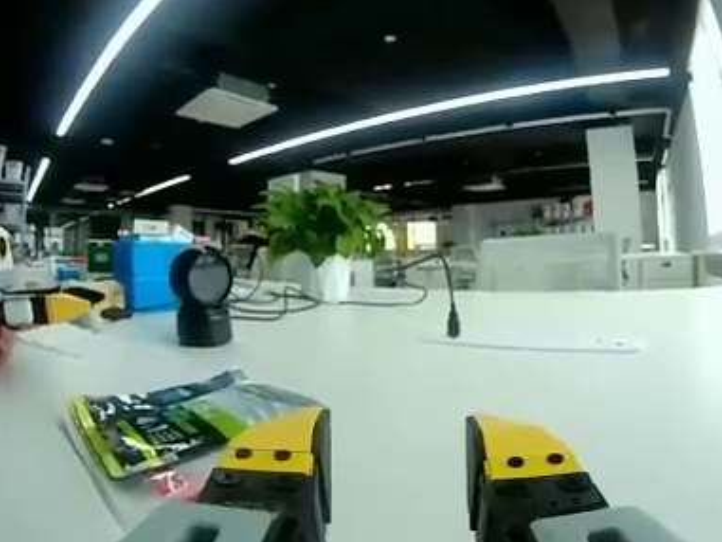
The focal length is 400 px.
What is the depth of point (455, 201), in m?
5.191
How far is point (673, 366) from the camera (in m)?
0.317
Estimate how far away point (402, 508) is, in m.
0.159
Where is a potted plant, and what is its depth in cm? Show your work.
Location: (326, 224)
Edges: (269, 239), (383, 245)
Apparent span = √((383 - 269)² + (245 - 239)²) = 114 px
Real span ≈ 29.0 cm
Depth = focal length · real span / apparent span = 400 · 29.0 / 114 = 101.8 cm
